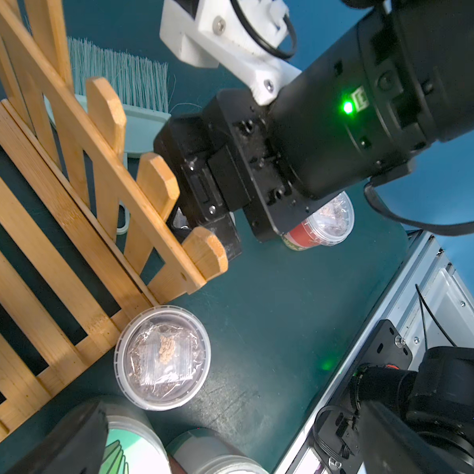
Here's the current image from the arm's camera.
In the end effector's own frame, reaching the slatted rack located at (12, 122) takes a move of 18.2 cm left, 8.2 cm up and 18.3 cm forward.
